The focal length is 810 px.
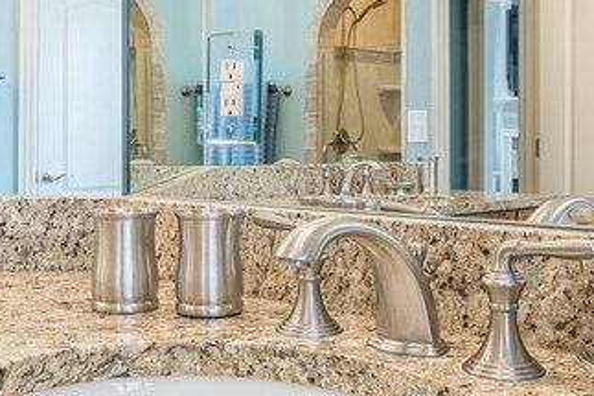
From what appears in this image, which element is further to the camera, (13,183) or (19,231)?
(13,183)

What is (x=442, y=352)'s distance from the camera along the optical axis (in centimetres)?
93

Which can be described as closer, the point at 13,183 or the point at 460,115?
the point at 460,115

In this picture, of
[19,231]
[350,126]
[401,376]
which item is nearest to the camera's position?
[401,376]

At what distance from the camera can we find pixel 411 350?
94 cm

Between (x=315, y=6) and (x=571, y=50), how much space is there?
0.56 metres

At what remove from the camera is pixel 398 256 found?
0.96 m

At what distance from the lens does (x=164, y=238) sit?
4.81 feet

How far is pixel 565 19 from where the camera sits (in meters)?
0.92

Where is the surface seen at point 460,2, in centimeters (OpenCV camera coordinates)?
(21, -26, 105)

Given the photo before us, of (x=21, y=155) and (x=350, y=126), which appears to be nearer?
(x=350, y=126)

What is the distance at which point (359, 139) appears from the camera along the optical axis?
1.31 meters

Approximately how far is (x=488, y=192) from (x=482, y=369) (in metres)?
0.26

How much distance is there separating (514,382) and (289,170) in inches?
27.8

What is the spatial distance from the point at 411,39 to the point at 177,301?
19.8 inches

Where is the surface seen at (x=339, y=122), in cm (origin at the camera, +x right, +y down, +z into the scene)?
(7, -13, 135)

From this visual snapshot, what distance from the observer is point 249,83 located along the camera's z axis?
5.13 feet

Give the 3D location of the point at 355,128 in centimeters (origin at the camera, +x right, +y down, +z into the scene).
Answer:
(10, -11, 131)

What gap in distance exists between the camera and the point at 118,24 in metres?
1.92

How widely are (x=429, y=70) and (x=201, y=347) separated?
0.47m

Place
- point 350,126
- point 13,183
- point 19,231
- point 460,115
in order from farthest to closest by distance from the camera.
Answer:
point 13,183, point 19,231, point 350,126, point 460,115

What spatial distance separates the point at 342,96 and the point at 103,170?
766mm

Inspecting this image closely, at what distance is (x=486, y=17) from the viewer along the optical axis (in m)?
0.99
